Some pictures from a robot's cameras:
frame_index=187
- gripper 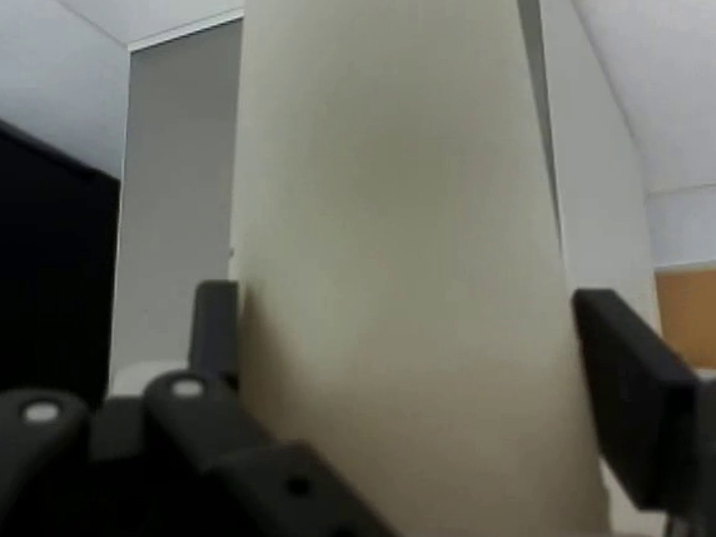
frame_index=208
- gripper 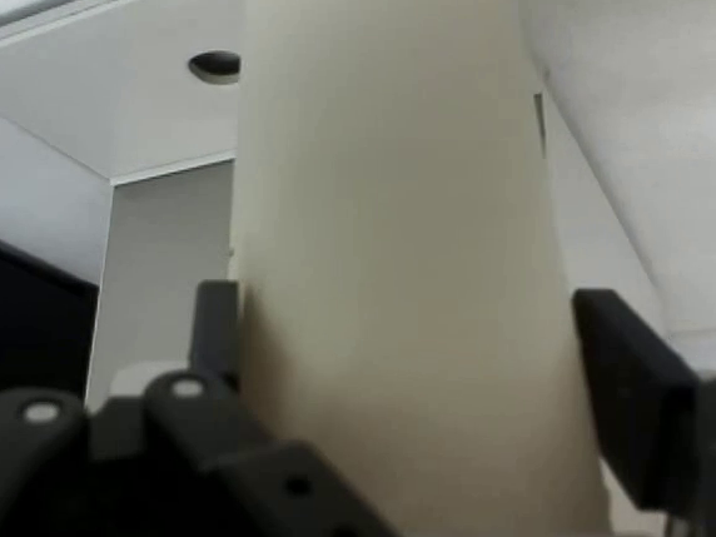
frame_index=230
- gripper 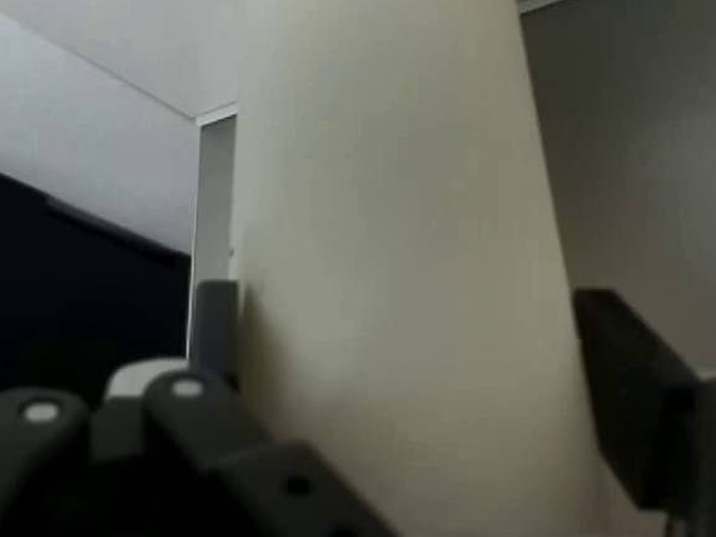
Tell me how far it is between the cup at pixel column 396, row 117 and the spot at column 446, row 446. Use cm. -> 5.8 cm
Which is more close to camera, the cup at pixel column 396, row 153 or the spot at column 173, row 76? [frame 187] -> The cup at pixel column 396, row 153
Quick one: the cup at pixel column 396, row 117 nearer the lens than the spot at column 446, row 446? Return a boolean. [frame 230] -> False
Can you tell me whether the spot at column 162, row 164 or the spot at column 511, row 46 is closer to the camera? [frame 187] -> The spot at column 511, row 46
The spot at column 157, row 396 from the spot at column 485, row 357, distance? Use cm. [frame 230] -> 5.3 cm
